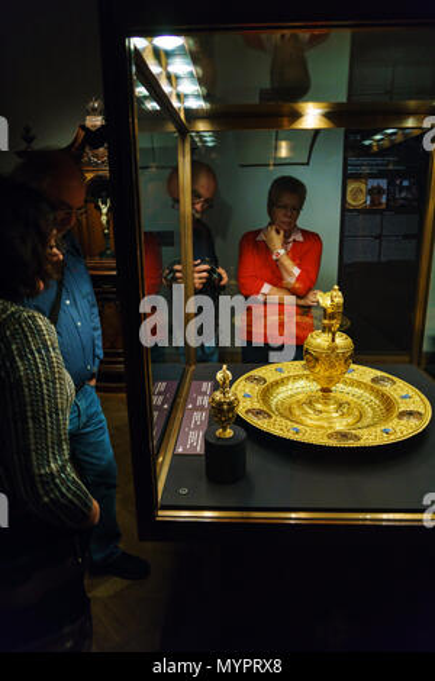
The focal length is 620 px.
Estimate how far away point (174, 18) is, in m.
1.47
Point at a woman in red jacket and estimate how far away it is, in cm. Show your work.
Pixel: (279, 274)
Edges: (266, 362), (289, 176)
Span in pixels = sqrt((289 - 266)^2 + (362 - 176)^2) = 187 px
Real span: about 83.3 cm
Distance = focal length * real span / span in pixels = 620 * 83.3 / 187 = 276.2 cm
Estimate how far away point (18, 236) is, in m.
1.69
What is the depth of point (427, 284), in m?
2.82
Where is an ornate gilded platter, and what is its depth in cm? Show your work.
Pixel: (354, 394)
Edges: (232, 391), (431, 415)
Span in pixels = sqrt((431 - 232)^2 + (415 - 391)^2) = 200 px
Real span: about 72.5 cm
Distance = focal length * real span / span in pixels = 620 * 72.5 / 200 = 224.8 cm
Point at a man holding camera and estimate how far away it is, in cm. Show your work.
Pixel: (200, 244)
Edges: (193, 161), (208, 361)
Span in pixels = sqrt((208 - 193)^2 + (361 - 161)^2) = 201 px
Real span: about 91.6 cm
Distance = focal length * real span / span in pixels = 620 * 91.6 / 201 = 282.5 cm
